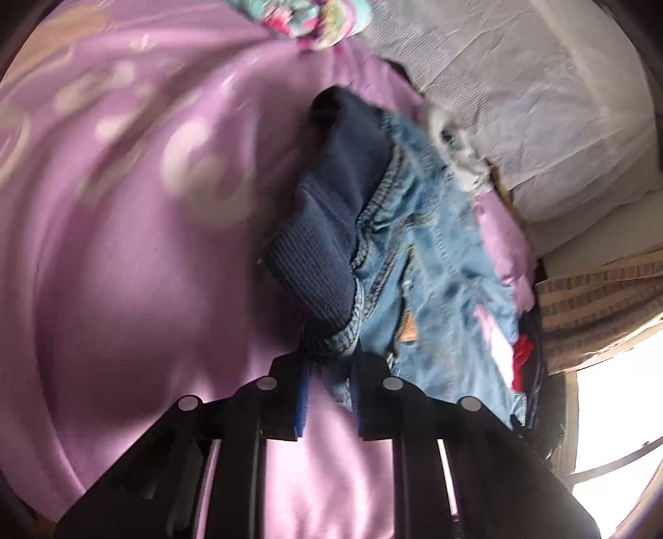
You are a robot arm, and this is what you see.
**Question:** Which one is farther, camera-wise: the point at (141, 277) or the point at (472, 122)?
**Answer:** The point at (472, 122) is the more distant one.

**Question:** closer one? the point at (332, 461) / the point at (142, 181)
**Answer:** That would be the point at (142, 181).

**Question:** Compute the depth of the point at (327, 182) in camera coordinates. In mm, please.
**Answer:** 130 mm.

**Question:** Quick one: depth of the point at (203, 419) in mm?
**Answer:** The camera is 60 mm from the point at (203, 419).

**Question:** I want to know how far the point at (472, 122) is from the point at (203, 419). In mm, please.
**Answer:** It's about 908 mm.

